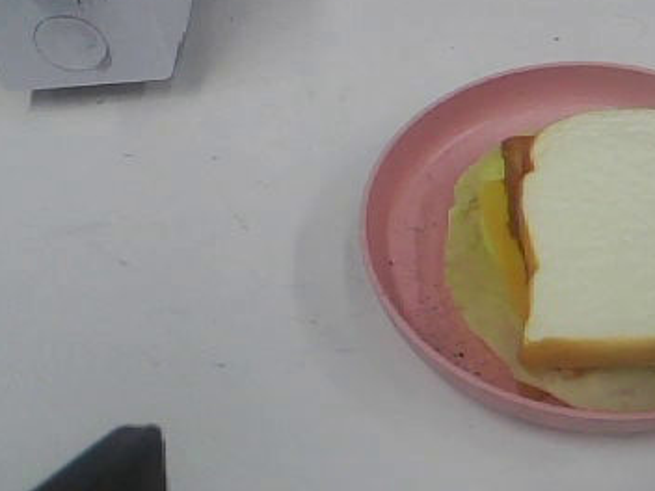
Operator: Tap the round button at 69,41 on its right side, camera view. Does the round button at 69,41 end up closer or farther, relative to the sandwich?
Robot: Farther.
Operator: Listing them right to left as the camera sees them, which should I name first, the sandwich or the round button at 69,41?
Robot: The sandwich.
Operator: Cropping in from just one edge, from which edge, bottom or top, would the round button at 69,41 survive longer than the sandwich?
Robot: Bottom.
